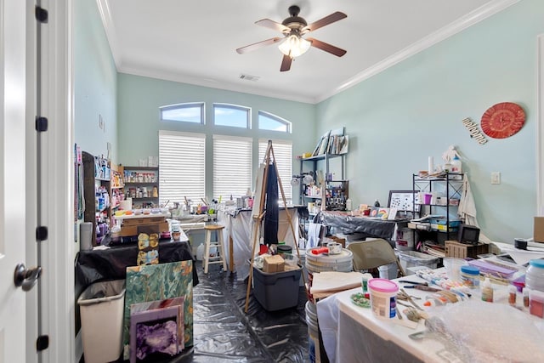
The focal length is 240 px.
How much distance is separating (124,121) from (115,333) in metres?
3.48

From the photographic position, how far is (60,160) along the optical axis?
151cm

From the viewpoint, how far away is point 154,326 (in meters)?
1.81

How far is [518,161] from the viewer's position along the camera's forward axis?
2.44m

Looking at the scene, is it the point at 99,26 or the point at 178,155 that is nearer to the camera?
the point at 99,26

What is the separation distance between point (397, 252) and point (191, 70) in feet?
14.2

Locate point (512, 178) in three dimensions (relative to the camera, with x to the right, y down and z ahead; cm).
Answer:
(245, -3, 250)

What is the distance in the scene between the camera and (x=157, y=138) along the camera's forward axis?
441cm

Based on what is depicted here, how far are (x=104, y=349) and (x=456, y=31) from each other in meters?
4.72

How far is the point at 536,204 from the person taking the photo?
2.30 metres

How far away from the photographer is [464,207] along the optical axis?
280 centimetres

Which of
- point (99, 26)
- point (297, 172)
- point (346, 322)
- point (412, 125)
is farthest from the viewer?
point (297, 172)

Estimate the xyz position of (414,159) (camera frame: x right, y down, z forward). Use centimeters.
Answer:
(204, -32, 351)

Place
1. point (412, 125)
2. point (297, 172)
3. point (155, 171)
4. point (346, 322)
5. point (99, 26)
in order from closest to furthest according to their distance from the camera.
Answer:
point (346, 322)
point (99, 26)
point (412, 125)
point (155, 171)
point (297, 172)

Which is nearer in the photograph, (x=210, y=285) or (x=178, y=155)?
(x=210, y=285)

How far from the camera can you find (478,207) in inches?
109

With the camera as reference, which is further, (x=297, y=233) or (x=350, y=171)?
(x=350, y=171)

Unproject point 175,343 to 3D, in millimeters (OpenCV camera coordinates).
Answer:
(-730, 1223, 1850)

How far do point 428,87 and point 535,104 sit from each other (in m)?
1.18

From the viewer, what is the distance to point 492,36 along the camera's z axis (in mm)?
2654

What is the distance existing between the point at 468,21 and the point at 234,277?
169 inches

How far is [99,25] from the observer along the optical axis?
2.64 meters

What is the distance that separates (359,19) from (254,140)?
9.38 ft
